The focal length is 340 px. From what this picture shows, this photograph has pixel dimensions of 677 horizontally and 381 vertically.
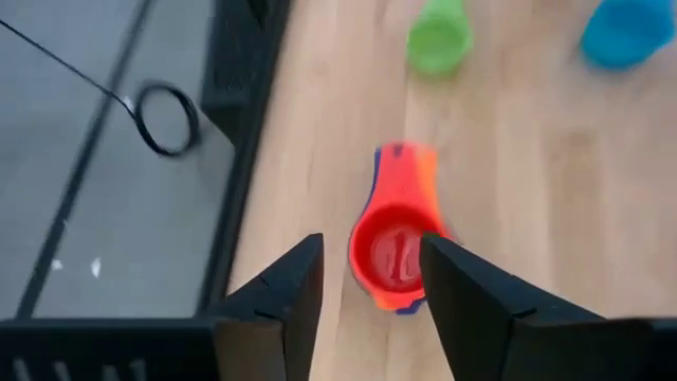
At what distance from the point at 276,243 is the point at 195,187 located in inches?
43.07

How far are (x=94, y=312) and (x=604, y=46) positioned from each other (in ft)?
5.052

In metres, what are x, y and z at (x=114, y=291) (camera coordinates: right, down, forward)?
(-0.815, 0.352, 1.220)

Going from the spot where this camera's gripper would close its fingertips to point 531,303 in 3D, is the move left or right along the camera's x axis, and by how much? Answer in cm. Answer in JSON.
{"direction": "right", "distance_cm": 2.5}

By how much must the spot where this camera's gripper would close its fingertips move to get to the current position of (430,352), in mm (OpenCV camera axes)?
(67, 120, 188)

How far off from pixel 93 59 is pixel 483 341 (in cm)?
208.8

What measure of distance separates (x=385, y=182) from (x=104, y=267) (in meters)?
1.357

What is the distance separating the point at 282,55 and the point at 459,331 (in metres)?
0.413

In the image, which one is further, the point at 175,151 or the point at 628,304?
the point at 175,151

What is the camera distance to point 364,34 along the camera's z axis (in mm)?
421

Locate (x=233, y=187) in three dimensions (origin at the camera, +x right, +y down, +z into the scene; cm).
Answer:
(-11.2, -0.6, 35.3)

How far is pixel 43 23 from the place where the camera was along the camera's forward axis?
1748 millimetres

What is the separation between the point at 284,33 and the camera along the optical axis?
0.435 m

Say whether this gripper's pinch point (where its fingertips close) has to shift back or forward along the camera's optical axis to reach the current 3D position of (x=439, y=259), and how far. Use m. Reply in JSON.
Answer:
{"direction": "back", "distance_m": 0.022}

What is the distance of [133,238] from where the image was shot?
128.1 centimetres

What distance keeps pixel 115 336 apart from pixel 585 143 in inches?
16.30

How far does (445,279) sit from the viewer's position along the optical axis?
8.4 centimetres

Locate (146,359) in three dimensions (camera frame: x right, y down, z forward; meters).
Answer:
(-0.020, 0.017, 0.036)

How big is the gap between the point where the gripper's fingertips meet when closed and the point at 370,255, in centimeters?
18.4

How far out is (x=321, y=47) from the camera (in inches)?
16.60

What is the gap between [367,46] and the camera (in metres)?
0.414

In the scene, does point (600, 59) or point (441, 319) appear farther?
point (600, 59)

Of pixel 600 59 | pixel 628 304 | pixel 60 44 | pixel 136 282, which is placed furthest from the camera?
pixel 60 44

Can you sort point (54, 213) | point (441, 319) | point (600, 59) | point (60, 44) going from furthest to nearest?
point (60, 44) → point (54, 213) → point (600, 59) → point (441, 319)

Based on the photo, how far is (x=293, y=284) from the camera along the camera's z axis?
0.071 metres

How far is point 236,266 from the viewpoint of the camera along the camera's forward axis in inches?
13.52

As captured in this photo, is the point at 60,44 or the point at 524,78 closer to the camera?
the point at 524,78
